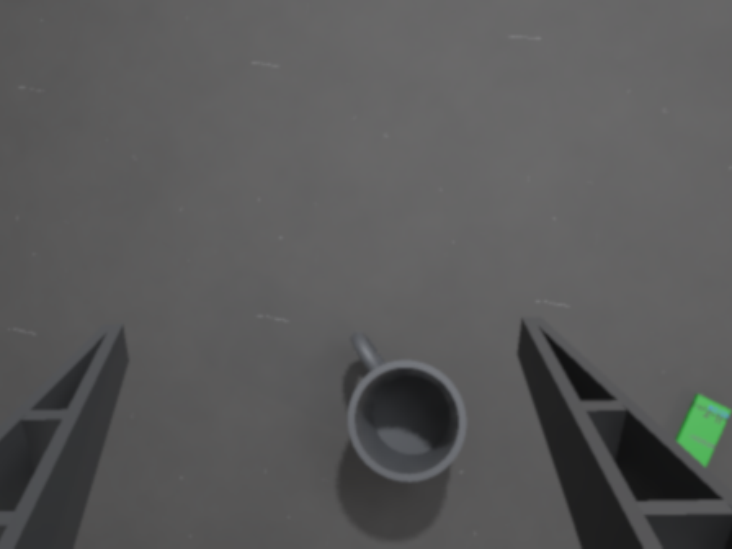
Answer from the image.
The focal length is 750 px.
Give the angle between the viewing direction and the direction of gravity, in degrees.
9
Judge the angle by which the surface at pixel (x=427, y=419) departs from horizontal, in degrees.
0
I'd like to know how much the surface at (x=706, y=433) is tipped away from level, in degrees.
0
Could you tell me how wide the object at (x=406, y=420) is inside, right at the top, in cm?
6.3
